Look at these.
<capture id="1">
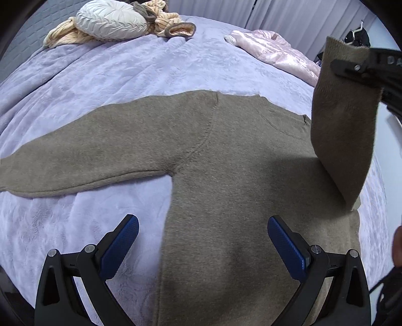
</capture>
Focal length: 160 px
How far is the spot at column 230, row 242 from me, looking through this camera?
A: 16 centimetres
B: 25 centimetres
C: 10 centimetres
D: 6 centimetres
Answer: A
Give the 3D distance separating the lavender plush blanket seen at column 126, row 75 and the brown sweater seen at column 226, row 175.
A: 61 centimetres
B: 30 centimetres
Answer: B
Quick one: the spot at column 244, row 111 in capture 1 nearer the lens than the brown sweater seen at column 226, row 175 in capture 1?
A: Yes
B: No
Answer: B
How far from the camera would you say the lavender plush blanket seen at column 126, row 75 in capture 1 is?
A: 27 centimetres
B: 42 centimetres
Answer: A
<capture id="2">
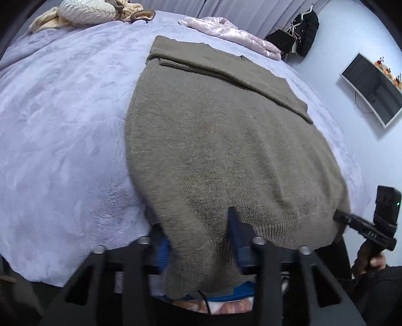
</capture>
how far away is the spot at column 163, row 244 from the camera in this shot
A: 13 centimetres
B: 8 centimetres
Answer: B
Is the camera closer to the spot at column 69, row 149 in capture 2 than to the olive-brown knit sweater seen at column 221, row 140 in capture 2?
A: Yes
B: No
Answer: A
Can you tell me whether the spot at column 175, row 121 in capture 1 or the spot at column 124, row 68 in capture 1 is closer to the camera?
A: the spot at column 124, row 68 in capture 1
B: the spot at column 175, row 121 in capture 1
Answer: B
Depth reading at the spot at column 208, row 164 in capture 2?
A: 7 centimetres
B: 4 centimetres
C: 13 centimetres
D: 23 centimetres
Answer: C
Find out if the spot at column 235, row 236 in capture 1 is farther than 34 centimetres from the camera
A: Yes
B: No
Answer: B
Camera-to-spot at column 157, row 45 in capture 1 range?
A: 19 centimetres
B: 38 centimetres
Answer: B
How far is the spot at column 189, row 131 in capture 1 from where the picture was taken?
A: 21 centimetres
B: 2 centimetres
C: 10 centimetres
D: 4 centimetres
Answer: A
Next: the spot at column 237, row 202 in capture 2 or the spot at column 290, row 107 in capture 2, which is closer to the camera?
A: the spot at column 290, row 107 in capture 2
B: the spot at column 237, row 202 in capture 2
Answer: B
